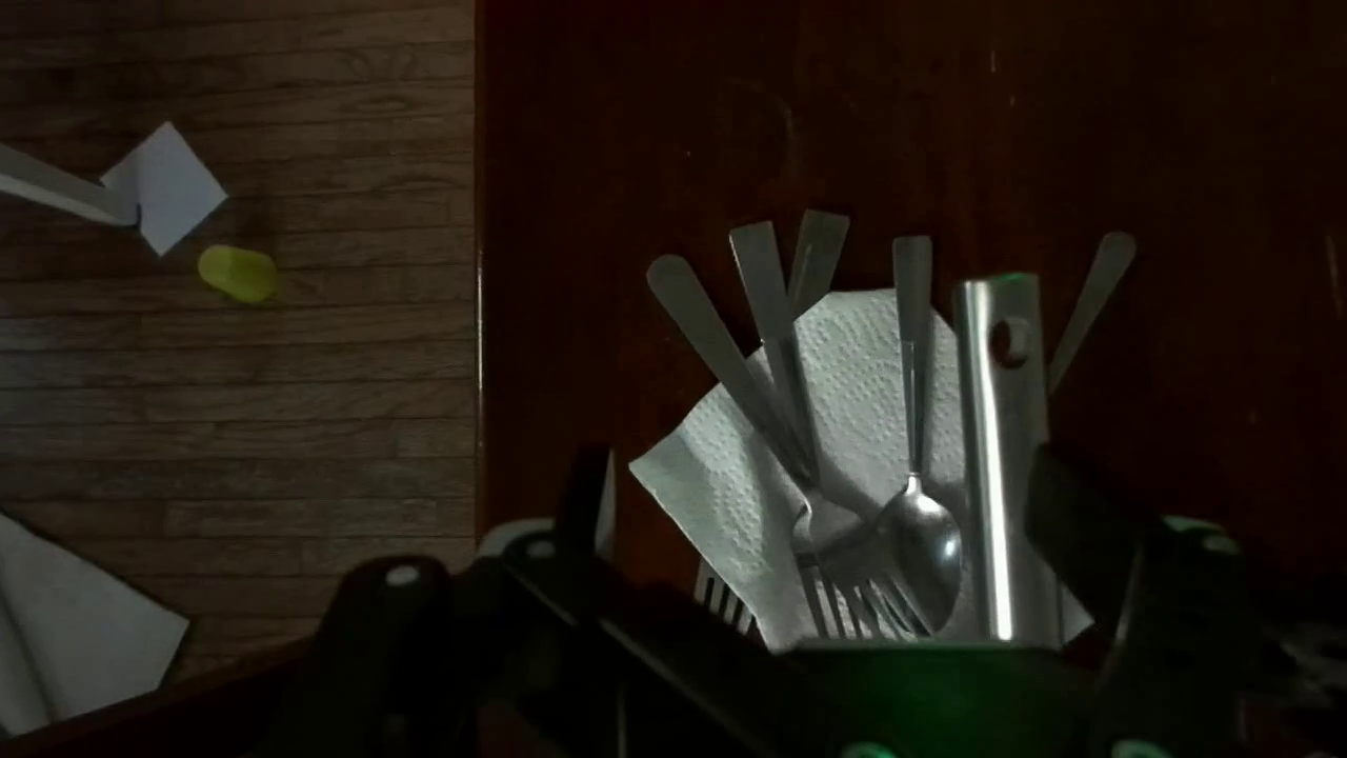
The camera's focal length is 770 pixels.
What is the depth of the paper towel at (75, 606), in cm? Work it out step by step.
Actual span ≈ 19.1 cm
Opposite edges: (37, 676), (97, 568)
Span in pixels = √((97 - 37)² + (676 - 568)²) = 124 px
Depth = focal length · actual span / span in pixels = 770 · 19.1 / 124 = 118.6 cm
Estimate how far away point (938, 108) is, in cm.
32.6
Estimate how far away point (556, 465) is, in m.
0.33
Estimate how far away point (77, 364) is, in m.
1.23
